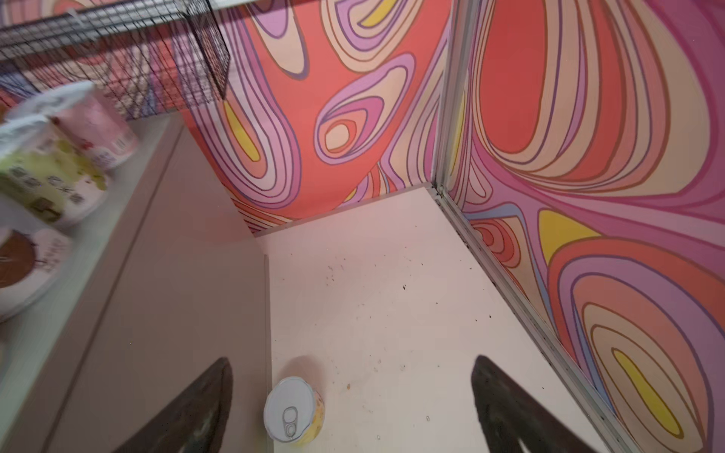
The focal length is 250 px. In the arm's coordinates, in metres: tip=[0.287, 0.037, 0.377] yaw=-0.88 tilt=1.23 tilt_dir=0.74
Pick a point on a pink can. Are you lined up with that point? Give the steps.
Pink can: at (81, 112)
Spot straight below the gripper: (386, 451)
Offset right in the image ≈ -0.241 m
Offset up in the image ≈ 0.209 m
Image right, in the arm's axes = (cos(yaw), sin(yaw)) = (cos(-0.88), sin(-0.88)) = (0.637, -0.771)
Image up, in the arm's axes = (-sin(yaw), cos(yaw)) = (0.771, 0.637)
Move = offset right × image right + offset up × image up = -0.241 × (0.637, -0.771) + 0.209 × (0.771, 0.637) = (0.008, 0.319) m
Goal = tip + move = (0.287, 0.037) + (0.008, 0.319) = (0.295, 0.356) m
Length of the move = √(0.008² + 0.319²) = 0.319 m
Lined up (within 0.02 m)? 0.319 ≥ 0.02, so no
